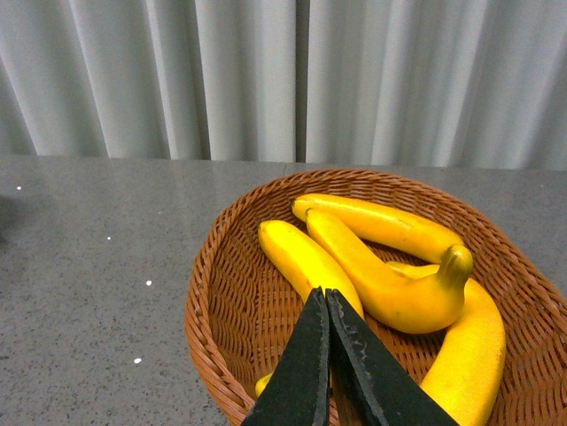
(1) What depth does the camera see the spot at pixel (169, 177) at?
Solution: 57.9 centimeters.
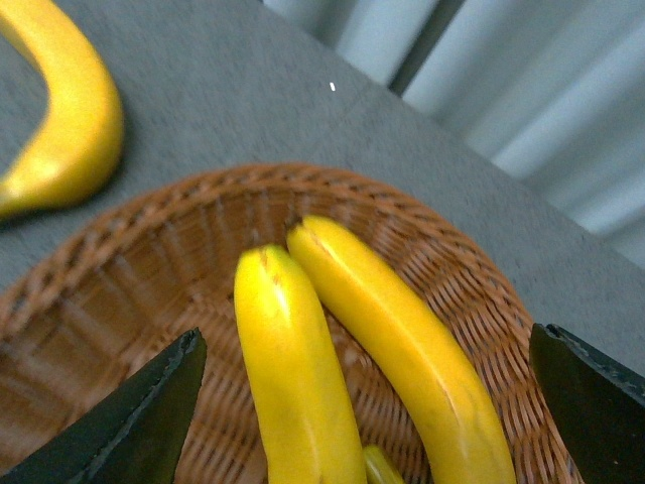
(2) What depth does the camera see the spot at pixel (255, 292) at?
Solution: 16.5 centimeters.
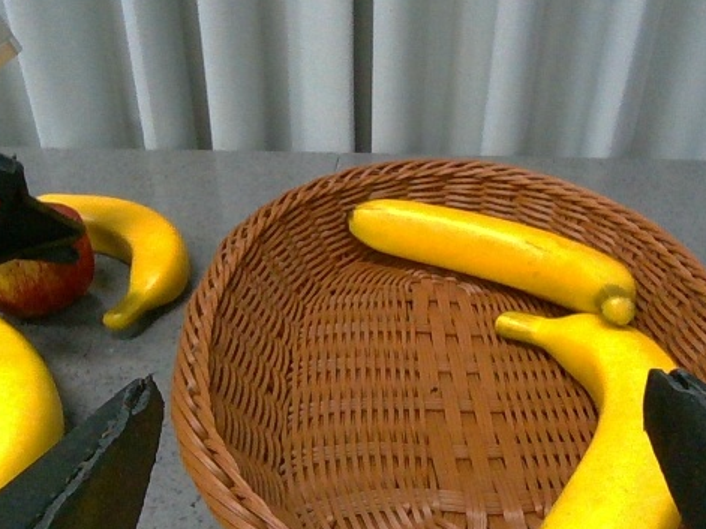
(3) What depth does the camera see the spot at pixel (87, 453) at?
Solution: 7.8 centimeters.
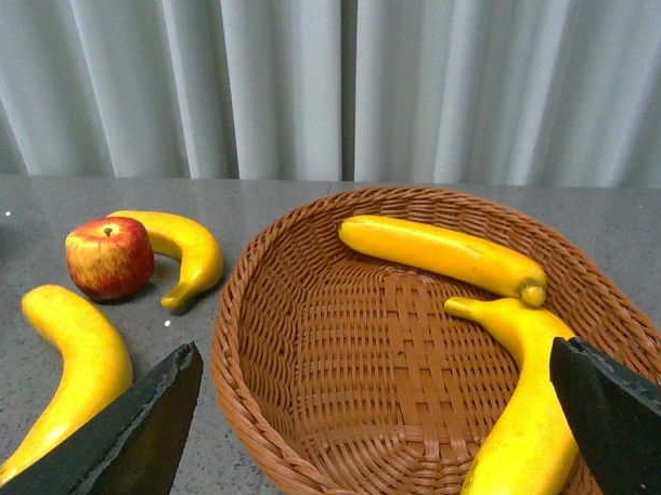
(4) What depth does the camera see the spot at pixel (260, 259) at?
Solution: 32.6 centimeters.
